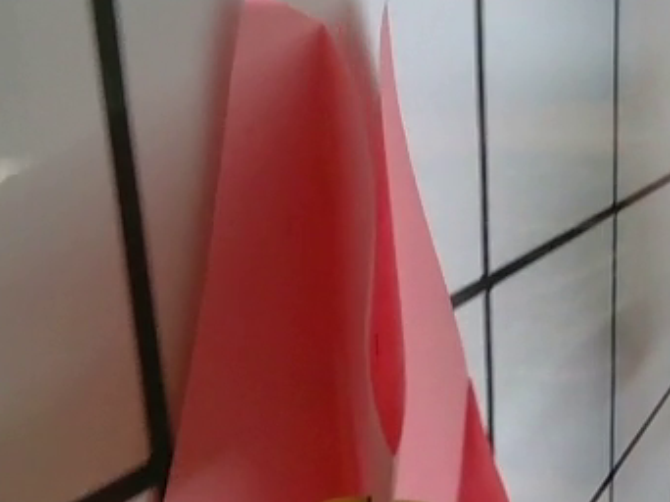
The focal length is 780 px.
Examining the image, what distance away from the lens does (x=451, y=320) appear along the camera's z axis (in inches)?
6.59

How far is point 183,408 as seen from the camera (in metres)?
0.107

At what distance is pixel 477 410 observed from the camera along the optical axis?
0.571 feet

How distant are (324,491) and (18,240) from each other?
0.213ft

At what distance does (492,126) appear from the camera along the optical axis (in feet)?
0.589

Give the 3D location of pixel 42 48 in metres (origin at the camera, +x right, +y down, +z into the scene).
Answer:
(-0.032, -0.022, 0.087)

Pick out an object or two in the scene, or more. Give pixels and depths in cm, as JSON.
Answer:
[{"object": "paper", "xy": [312, 334], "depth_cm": 12.4}]

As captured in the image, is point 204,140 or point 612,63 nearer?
point 204,140

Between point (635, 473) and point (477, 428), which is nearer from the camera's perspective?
point (477, 428)

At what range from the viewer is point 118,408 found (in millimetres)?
99

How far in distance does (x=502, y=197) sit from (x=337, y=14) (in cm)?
7.5

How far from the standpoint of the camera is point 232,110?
111 millimetres

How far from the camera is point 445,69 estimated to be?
159mm

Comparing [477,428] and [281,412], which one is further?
[477,428]

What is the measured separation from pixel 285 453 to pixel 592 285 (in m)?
0.158

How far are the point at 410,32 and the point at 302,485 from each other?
85mm

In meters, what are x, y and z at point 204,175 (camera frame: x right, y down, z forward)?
(-0.018, -0.010, 0.108)

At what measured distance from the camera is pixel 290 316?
121mm
